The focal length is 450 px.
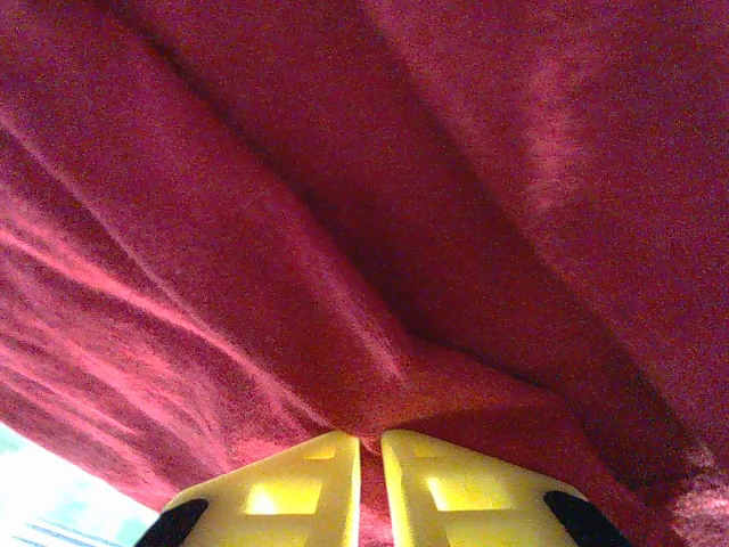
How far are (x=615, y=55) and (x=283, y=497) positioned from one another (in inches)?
3.01

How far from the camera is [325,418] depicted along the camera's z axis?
9.6cm

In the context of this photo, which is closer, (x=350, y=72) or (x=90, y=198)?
(x=350, y=72)

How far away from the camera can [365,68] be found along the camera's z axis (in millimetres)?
60

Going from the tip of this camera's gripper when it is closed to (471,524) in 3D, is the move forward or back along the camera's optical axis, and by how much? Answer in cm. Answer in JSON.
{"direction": "back", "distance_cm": 3.5}

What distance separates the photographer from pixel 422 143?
0.211ft

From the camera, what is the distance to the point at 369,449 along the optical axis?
0.310 ft

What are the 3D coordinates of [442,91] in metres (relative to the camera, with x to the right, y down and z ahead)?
(0.010, -0.024, 0.059)

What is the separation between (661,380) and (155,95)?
95 millimetres

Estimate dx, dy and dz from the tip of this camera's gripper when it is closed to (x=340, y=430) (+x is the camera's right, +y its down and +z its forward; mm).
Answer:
(-8, -3, 3)

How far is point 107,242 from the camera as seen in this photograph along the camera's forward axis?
9.6 cm

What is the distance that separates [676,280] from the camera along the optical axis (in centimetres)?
6.0

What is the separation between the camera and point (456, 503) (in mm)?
72

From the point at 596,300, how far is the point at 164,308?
88 mm

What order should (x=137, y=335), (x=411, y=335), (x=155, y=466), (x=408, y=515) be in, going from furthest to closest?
1. (x=155, y=466)
2. (x=137, y=335)
3. (x=411, y=335)
4. (x=408, y=515)

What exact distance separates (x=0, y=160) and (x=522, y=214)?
0.10 metres

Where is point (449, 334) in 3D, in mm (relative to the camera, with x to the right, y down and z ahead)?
(15, 11, 80)

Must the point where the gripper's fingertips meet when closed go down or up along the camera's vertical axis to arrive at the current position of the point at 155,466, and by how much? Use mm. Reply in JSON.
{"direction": "down", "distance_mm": 30}

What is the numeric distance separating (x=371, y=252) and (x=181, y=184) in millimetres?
37

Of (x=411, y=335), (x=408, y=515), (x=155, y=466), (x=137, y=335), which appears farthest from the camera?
(x=155, y=466)

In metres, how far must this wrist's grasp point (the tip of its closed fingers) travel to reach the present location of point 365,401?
0.01

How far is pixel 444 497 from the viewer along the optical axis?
0.07 m

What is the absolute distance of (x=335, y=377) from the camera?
0.09 m

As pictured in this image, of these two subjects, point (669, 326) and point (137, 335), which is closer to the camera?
point (669, 326)

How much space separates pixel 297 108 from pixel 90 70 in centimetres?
3.8

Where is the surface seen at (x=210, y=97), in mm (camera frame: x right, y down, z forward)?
(-26, -29, 73)

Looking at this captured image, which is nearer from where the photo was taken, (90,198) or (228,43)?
(228,43)
